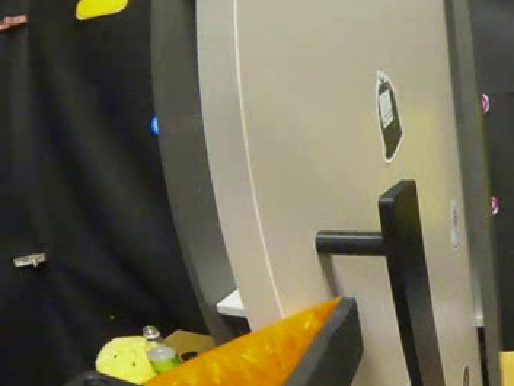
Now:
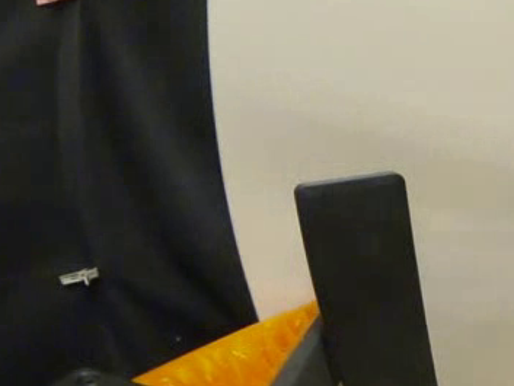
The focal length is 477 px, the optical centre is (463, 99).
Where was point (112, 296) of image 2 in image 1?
[57, 277]
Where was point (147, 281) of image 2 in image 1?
[85, 265]
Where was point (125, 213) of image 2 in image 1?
[67, 206]
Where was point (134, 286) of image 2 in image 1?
[74, 268]
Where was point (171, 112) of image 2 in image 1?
[100, 124]
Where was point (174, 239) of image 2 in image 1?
[103, 228]
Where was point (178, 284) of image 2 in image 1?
[110, 268]
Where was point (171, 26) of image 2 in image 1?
[99, 53]
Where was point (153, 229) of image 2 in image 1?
[88, 219]
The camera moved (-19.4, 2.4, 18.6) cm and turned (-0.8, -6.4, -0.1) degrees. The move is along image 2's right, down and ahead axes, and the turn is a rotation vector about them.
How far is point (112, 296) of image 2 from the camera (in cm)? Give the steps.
In image 1: (57, 277)
Lens distortion: too large to triangulate
Estimated depth ≈ 75.8 cm
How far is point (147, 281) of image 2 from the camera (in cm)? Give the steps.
In image 1: (85, 265)
Lens distortion: too large to triangulate
Estimated depth ≈ 78.1 cm
